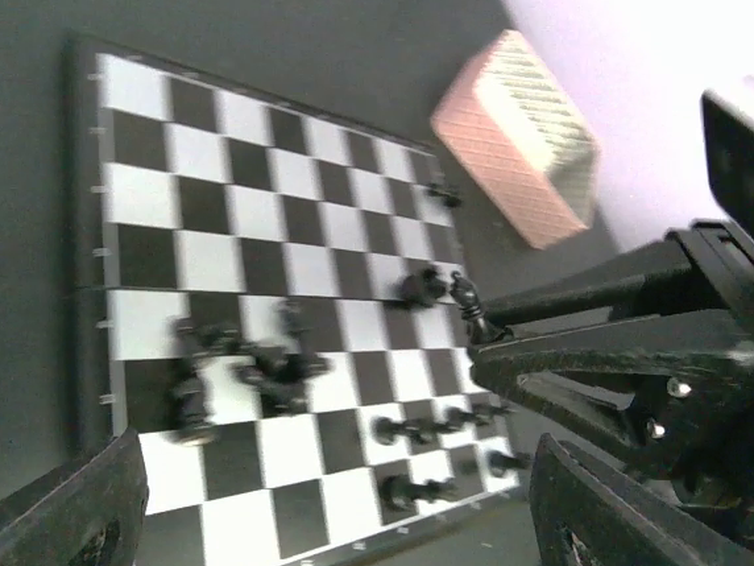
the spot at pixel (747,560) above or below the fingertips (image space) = below
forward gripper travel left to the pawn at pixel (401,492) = 12.9 cm
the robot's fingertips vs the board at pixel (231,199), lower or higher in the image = lower
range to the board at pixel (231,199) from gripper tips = 21.1 cm
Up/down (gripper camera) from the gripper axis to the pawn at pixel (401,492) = down
